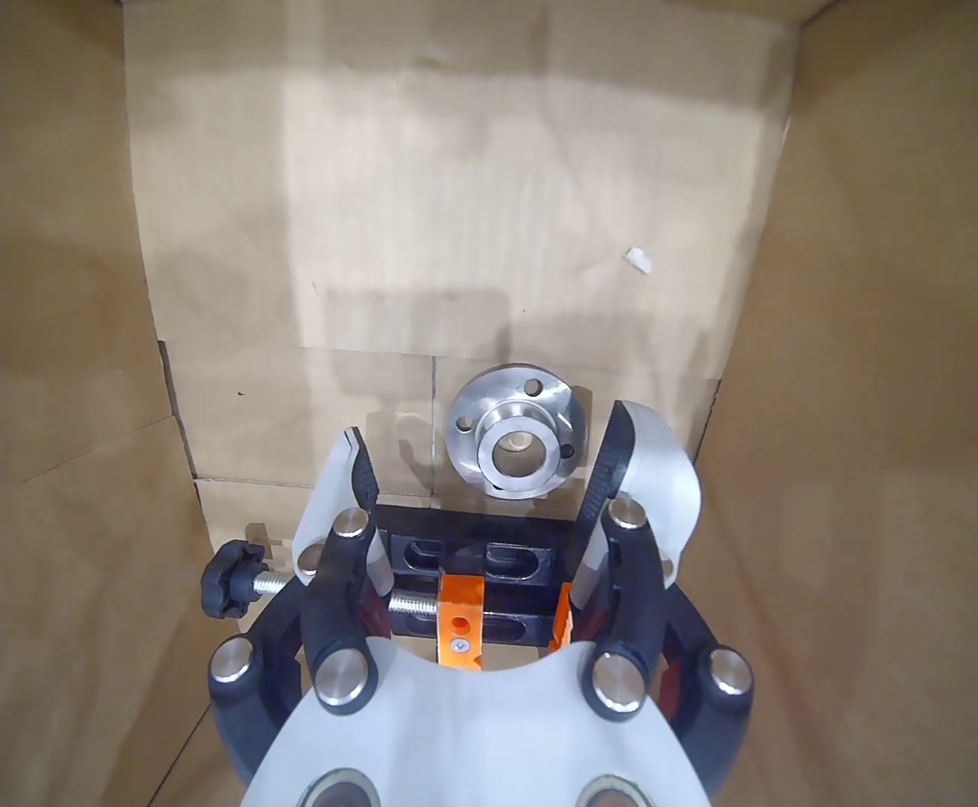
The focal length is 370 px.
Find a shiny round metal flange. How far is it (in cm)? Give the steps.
Location: (517, 424)
Edges: (446, 431), (586, 431)
Apparent size = 586 - 446 = 140 px
True size: about 5.4 cm
Depth = focal length * true size / apparent size = 370 * 5.4 / 140 = 14.3 cm
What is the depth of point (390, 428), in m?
0.15
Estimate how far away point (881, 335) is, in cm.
7.7
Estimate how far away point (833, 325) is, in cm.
9.0
